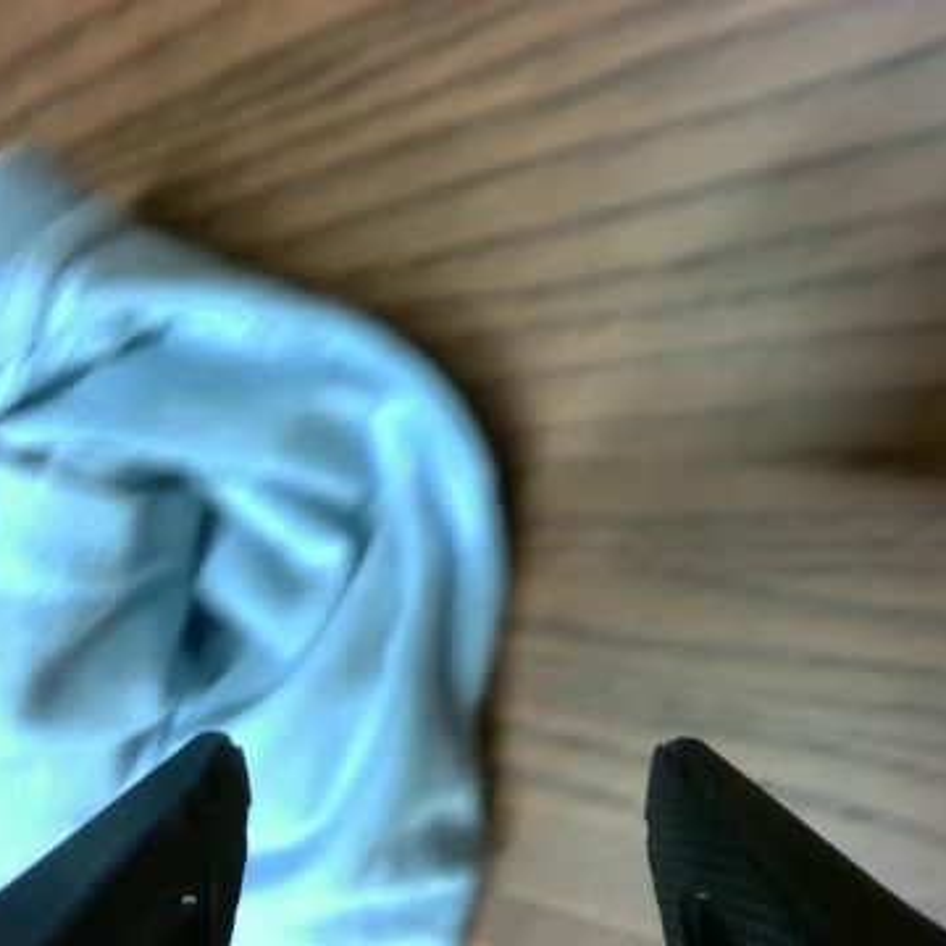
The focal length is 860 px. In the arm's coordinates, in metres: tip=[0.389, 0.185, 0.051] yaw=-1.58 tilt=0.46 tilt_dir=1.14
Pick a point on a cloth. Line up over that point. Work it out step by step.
Cloth: pixel (88, 524)
Spot straight below the gripper: (586, 596)
Offset right in the image ~ -0.071 m
Offset up in the image ~ 0.014 m
Image right, in the arm's axes = (cos(yaw), sin(yaw)) = (cos(-1.58), sin(-1.58)) = (-0.009, -1.000)
Image up, in the arm's axes = (-sin(yaw), cos(yaw)) = (1.000, -0.009)
Move = offset right * image right + offset up * image up = -0.071 * (-0.009, -1.000) + 0.014 * (1.000, -0.009) = (0.015, 0.071) m
New position = tip + move = (0.389, 0.185) + (0.015, 0.071) = (0.404, 0.256) m
Distance to move = sqrt(0.015**2 + 0.071**2) = 0.073 m
Lined up before the move (within 0.02 m)? 0.073 >= 0.02, so no
